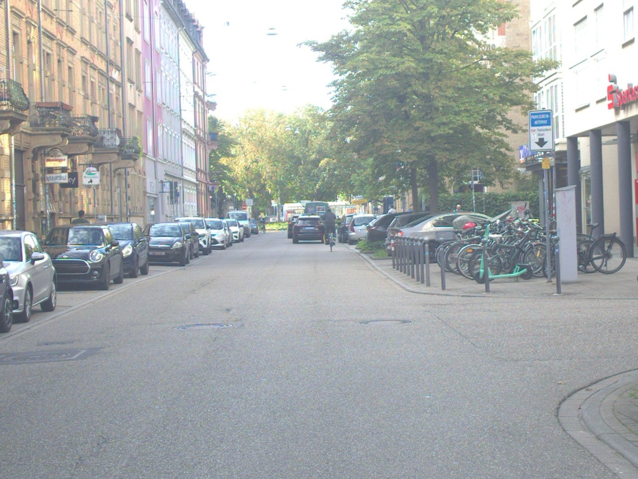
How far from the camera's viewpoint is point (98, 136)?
51.1 metres

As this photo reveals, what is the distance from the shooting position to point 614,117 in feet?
111

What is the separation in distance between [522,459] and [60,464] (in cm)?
287

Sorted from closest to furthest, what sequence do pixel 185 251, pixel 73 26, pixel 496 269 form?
pixel 496 269 → pixel 185 251 → pixel 73 26

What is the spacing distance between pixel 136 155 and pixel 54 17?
17.2 meters

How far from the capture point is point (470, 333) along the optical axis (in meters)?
16.6

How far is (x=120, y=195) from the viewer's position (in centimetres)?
6341

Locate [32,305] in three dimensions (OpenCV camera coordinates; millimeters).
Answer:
(-4330, 982, 20787)

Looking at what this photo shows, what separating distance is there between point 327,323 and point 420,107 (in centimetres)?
2635

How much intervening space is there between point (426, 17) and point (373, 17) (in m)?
1.83

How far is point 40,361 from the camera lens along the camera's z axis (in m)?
15.6

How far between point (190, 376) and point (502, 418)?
12.5 ft

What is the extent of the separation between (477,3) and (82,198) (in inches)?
678

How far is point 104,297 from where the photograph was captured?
27.4 metres

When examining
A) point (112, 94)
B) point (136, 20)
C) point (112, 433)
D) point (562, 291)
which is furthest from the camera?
point (136, 20)

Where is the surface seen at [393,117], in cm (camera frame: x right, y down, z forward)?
(241, -396, 4494)

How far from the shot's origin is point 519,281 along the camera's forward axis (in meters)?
26.8

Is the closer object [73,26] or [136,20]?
[73,26]

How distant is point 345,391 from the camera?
38.3ft

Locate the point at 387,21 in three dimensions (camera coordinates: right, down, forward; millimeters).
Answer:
(2408, -7661, 48880)

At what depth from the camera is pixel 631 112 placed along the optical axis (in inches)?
1252

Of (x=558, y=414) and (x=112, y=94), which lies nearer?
(x=558, y=414)

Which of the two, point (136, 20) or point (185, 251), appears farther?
point (136, 20)
